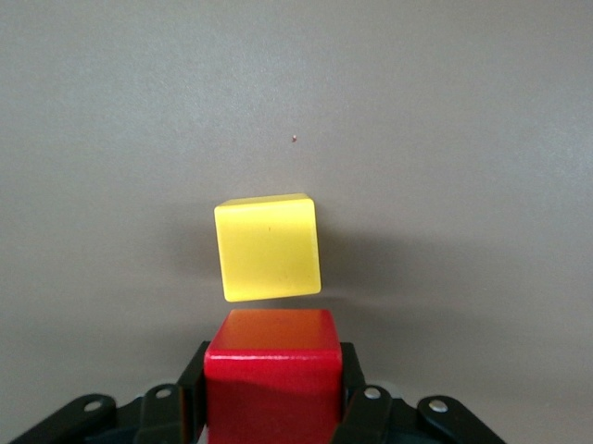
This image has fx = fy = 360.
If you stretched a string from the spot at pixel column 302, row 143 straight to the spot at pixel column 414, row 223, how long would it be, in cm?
Somewhere around 8.7 cm.

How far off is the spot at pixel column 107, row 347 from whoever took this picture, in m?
0.229 m from the camera.

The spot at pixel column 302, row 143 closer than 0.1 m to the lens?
no

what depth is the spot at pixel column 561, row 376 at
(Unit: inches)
That's 10.0 in.

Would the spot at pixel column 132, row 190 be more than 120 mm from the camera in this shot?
yes

